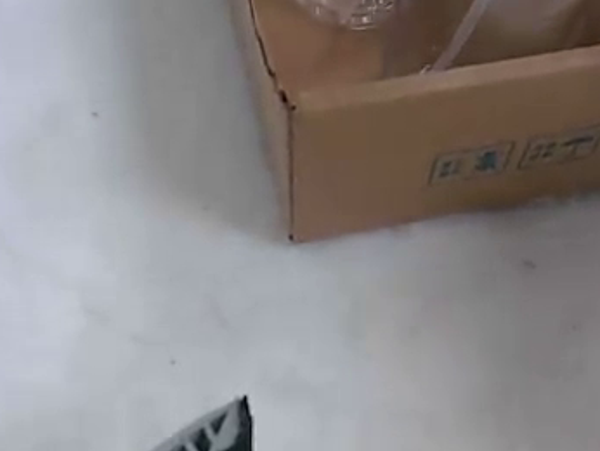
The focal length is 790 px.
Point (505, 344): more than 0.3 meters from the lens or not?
No.
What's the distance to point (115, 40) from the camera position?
0.218 meters.
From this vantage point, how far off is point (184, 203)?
0.198 meters.
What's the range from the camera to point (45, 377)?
0.175 meters.
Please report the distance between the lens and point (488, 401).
0.176 meters.
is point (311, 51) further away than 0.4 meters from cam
No.
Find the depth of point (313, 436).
0.171 meters.
